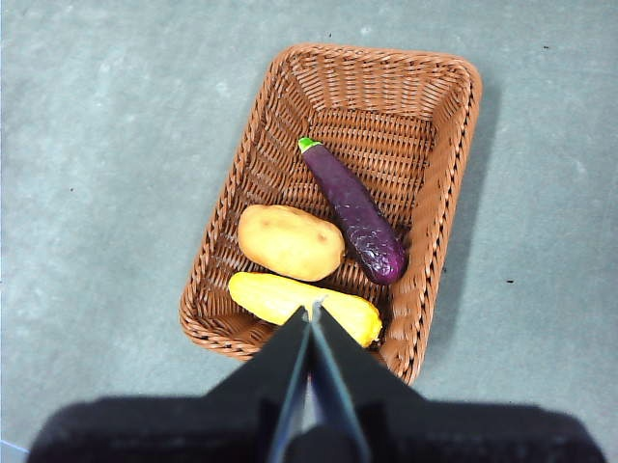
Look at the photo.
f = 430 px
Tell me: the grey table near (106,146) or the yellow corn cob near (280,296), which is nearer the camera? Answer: the yellow corn cob
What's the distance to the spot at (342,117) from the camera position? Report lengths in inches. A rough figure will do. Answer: approximately 18 in
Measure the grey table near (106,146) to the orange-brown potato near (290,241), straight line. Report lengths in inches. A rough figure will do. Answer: approximately 11 in
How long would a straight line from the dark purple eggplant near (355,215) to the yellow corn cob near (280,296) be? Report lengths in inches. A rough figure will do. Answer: approximately 4 in
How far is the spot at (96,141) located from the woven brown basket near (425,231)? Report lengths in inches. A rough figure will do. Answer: approximately 15 in
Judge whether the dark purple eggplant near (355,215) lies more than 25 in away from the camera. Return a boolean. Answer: false
